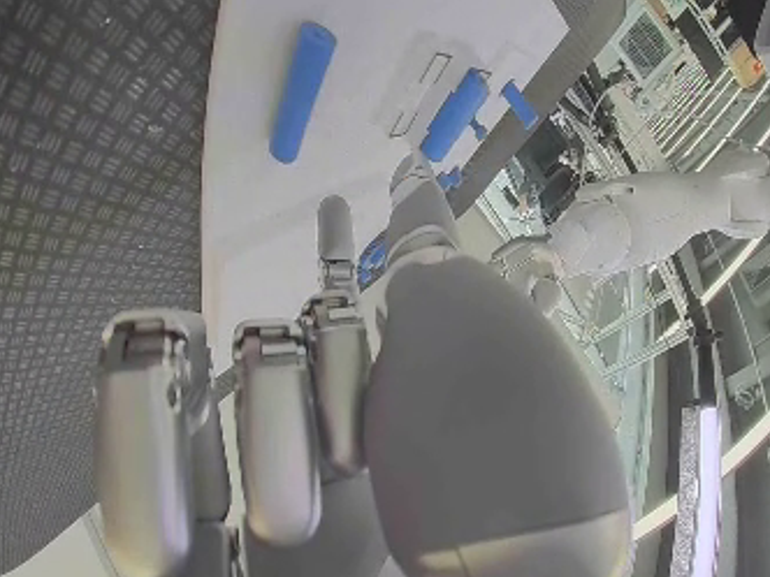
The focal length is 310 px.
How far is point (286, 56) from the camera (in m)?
0.106
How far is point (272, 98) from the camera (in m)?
0.117
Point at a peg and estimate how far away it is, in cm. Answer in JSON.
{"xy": [302, 89], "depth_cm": 10.6}
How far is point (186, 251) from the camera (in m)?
0.147
